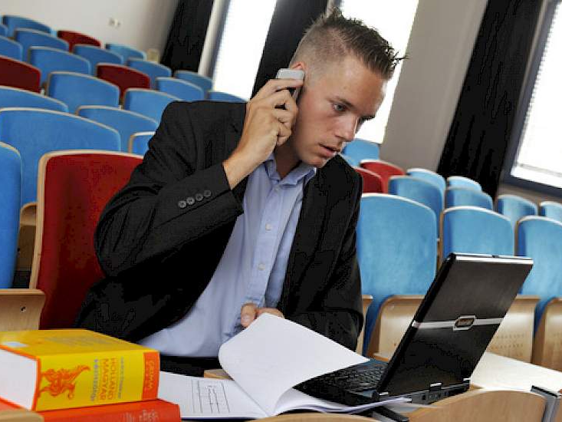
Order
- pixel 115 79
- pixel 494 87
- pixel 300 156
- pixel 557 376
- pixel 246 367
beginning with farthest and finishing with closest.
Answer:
pixel 494 87 → pixel 115 79 → pixel 557 376 → pixel 300 156 → pixel 246 367

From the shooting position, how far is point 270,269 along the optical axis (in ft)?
6.79

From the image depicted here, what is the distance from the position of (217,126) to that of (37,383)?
1066 millimetres

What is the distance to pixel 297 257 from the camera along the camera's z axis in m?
2.14

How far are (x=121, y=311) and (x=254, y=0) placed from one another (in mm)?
11661

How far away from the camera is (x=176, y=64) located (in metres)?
13.0

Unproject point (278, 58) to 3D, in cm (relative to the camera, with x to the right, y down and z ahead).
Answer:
(-3, -191, 1030)

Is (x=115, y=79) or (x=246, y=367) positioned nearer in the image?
(x=246, y=367)

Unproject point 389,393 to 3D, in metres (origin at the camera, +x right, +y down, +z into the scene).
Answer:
(0.21, 0.35, 1.56)

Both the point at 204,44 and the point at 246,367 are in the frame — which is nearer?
the point at 246,367

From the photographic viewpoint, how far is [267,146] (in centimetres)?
181

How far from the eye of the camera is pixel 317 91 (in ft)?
6.43

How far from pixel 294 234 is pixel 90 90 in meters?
3.90

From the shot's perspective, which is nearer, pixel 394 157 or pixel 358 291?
pixel 358 291

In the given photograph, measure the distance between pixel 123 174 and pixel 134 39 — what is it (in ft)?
36.6

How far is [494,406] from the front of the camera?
4.81 ft

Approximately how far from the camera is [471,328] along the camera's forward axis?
171 cm

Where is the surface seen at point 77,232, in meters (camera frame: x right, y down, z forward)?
(-0.57, 0.06, 2.27)

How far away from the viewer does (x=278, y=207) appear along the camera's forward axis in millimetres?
2096

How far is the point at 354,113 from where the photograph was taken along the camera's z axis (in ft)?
6.40

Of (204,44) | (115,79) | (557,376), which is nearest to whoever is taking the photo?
(557,376)

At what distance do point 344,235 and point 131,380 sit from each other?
112 centimetres

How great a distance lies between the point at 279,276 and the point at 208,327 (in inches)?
9.9
